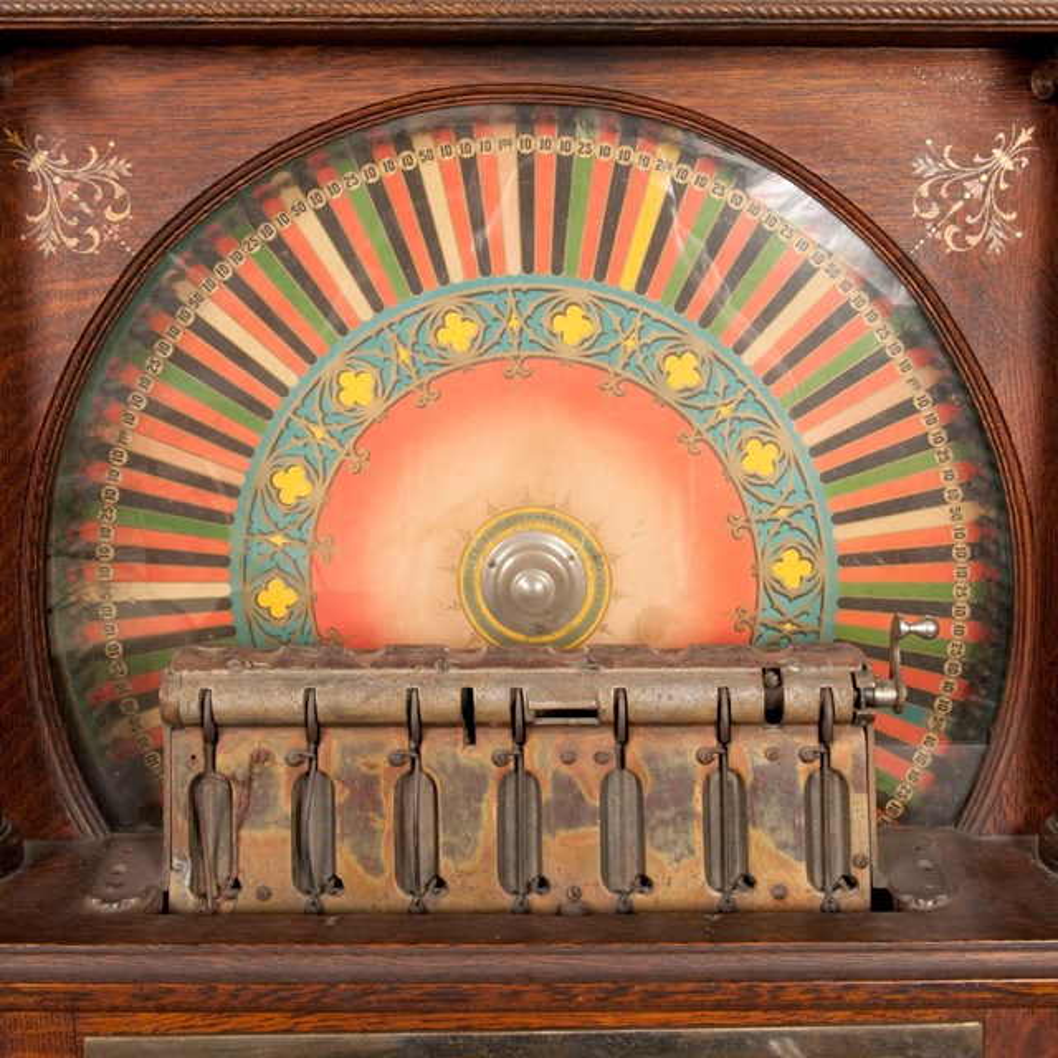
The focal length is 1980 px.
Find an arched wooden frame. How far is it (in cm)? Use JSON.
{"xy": [516, 93], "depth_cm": 98.4}
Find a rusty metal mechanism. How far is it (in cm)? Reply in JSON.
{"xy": [526, 782], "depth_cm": 93.2}
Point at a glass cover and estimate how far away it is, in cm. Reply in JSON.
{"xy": [524, 432], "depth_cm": 101.7}
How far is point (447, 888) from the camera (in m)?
0.933
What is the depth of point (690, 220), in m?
1.005
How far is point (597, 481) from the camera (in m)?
1.017
